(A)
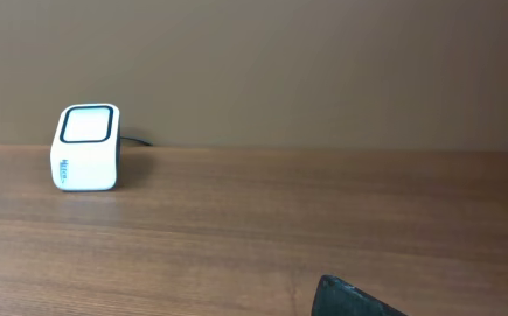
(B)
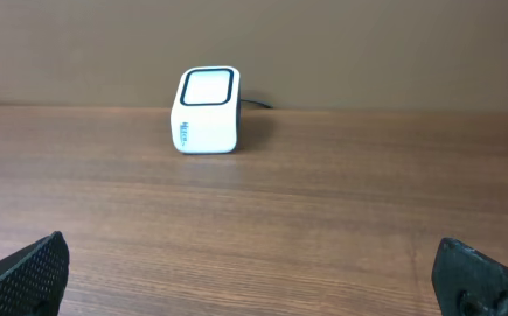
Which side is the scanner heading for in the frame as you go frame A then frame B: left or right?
right

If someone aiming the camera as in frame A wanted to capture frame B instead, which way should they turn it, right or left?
left

